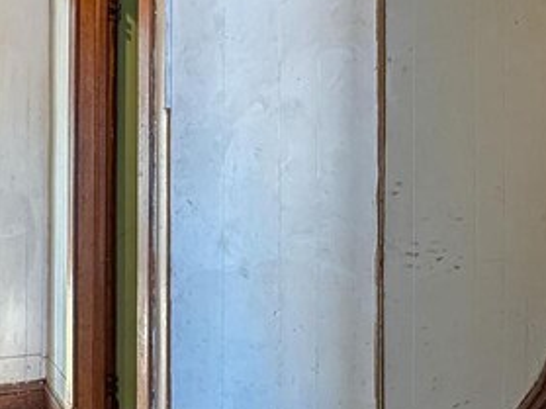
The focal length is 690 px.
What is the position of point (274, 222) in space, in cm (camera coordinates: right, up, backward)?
(0, -4, -171)

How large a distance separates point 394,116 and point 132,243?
58.2 inches

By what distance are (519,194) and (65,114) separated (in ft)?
6.03

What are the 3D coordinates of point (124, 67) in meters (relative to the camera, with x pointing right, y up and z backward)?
(-0.61, 0.56, -2.74)

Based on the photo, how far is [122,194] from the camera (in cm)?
275

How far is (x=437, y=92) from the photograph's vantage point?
1666 mm

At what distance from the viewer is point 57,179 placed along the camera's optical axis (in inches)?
119

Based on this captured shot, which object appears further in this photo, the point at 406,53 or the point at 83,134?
the point at 83,134

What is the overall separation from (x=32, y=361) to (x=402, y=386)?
6.96 ft

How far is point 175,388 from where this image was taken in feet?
5.94

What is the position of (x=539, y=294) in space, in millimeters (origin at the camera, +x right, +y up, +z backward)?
(681, -229, -1863)

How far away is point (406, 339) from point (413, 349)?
34 millimetres

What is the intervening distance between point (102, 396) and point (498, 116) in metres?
1.82

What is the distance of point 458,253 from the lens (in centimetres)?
171

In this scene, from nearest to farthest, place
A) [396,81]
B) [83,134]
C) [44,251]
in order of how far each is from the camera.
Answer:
[396,81] < [83,134] < [44,251]

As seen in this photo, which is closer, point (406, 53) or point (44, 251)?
point (406, 53)

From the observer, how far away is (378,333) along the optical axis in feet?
5.32

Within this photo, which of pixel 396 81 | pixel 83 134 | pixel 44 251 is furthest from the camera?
pixel 44 251

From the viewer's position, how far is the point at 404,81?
1615mm

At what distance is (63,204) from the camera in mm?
2908

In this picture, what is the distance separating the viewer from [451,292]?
171 cm

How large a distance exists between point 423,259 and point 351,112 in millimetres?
383
